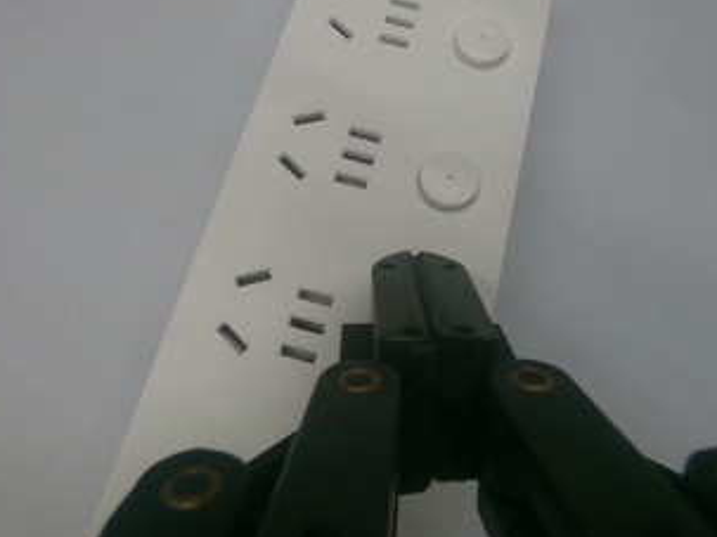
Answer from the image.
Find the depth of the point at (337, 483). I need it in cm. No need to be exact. 5 centimeters.
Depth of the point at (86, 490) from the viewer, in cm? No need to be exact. 12 centimeters.
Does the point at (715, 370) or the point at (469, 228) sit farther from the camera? The point at (715, 370).
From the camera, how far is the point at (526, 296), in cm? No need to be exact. 15 centimeters.
